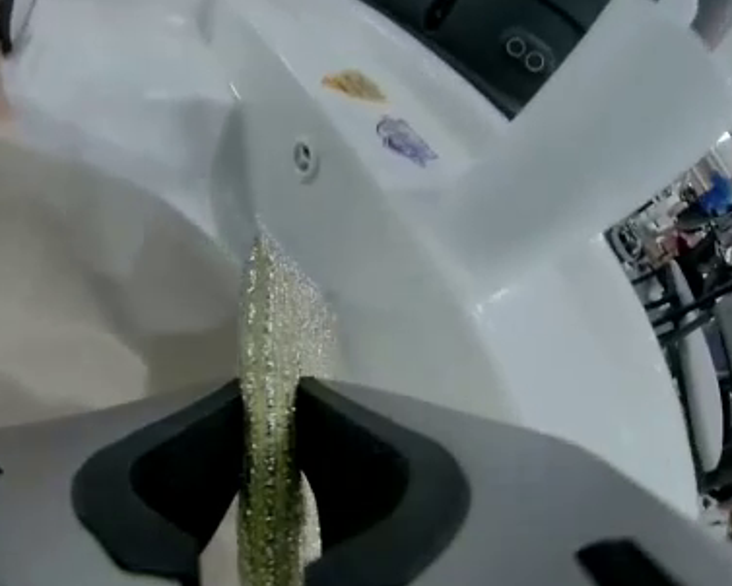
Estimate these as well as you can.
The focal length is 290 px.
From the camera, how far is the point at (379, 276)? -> 5.5 in
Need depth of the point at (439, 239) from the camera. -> 5.1 in
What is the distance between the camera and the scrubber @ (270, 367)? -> 3.8 in
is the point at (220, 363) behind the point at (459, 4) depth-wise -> no
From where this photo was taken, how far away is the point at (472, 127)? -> 6.9 in
